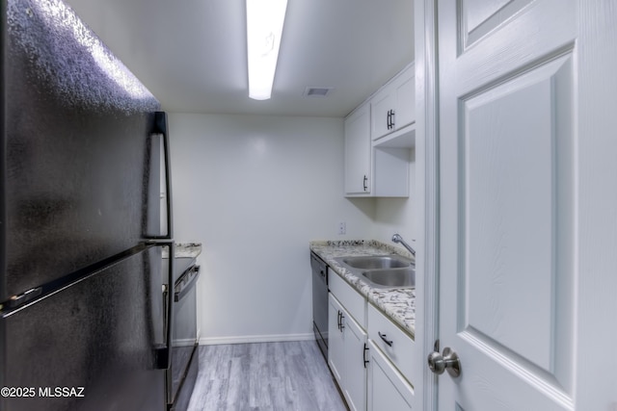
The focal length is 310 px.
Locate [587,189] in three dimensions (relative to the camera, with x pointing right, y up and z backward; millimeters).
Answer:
(447, 26, -503)

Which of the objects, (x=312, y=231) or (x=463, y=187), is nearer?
(x=463, y=187)

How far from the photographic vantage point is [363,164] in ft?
9.02

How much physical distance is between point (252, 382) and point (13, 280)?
2432 mm

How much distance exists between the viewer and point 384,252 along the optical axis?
2.86m

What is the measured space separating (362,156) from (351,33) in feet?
4.19

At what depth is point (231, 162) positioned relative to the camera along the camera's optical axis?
313 centimetres

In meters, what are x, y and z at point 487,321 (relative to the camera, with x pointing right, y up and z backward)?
(0.41, -0.27, -0.72)

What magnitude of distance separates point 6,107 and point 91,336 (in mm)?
412

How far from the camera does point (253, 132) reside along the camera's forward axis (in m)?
3.17

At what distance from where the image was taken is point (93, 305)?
1.93 ft

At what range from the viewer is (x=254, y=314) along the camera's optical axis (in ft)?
10.4

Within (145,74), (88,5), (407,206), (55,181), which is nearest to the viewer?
(55,181)

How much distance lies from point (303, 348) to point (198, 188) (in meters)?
1.87

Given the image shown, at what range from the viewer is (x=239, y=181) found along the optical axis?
3.15 m

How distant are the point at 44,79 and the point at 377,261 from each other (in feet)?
8.14

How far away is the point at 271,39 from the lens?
154cm

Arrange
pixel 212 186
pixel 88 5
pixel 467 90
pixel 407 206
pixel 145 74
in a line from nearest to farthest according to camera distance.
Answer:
1. pixel 467 90
2. pixel 88 5
3. pixel 145 74
4. pixel 407 206
5. pixel 212 186

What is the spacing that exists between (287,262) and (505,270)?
267 centimetres

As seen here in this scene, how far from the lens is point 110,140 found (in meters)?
0.66

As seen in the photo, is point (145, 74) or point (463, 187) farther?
point (145, 74)

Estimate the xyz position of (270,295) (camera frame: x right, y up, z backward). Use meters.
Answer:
(-0.39, -0.93, -3.21)

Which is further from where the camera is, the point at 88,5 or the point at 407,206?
the point at 407,206
